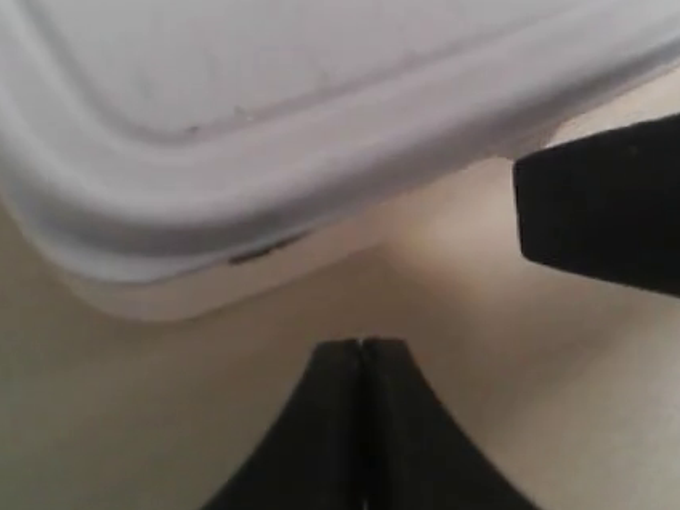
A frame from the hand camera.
Estimate depth: the spot at pixel (230, 398).
Approx. 155 millimetres.
The spot at pixel (353, 323) to the spot at pixel (230, 398), how far?
Approx. 30 millimetres.
Please tell me whether the spot at pixel (53, 368) or the spot at pixel (462, 278) is farther from the camera.
The spot at pixel (462, 278).
Which has more distance from the camera: the spot at pixel (12, 449) or the spot at pixel (581, 433)?
The spot at pixel (581, 433).
How much distance lies between the spot at pixel (671, 509) and the spot at pixel (53, 368), point to point?
Approx. 128 millimetres.
